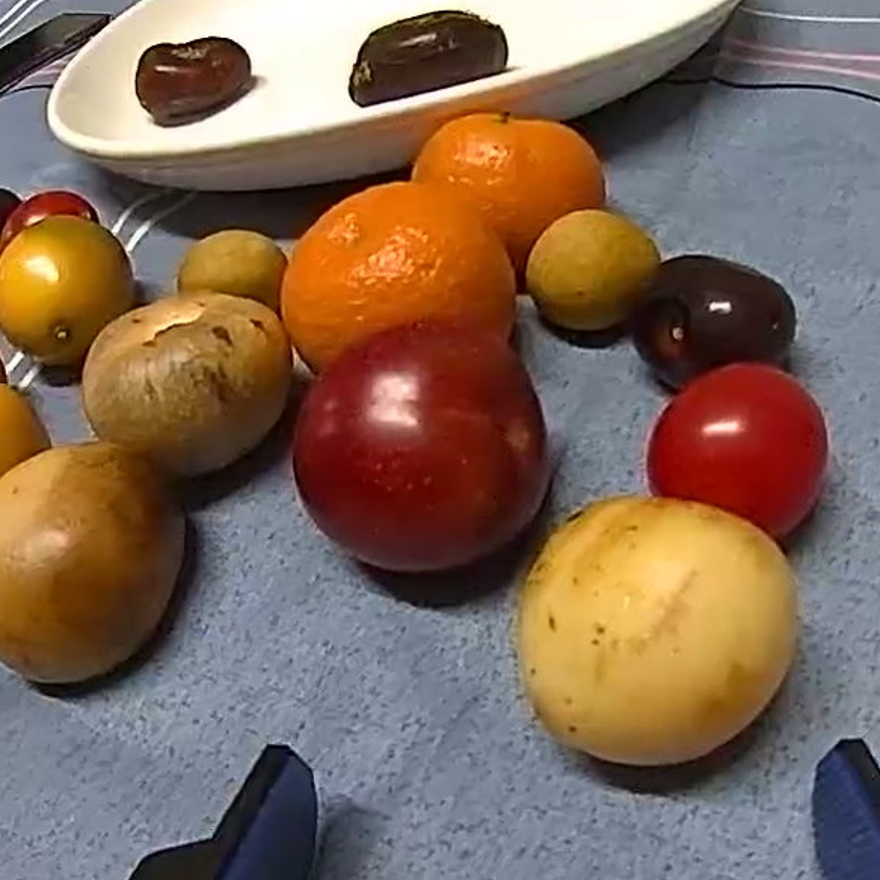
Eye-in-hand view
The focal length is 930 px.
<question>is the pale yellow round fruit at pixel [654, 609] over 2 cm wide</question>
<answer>Yes</answer>
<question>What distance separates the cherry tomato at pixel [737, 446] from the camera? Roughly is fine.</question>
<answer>Measured from the camera, the cherry tomato at pixel [737, 446] is 14 cm away.</answer>
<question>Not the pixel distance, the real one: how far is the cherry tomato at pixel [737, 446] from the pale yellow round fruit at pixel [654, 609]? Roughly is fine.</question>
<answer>The distance separating the cherry tomato at pixel [737, 446] and the pale yellow round fruit at pixel [654, 609] is roughly 4 cm.</answer>
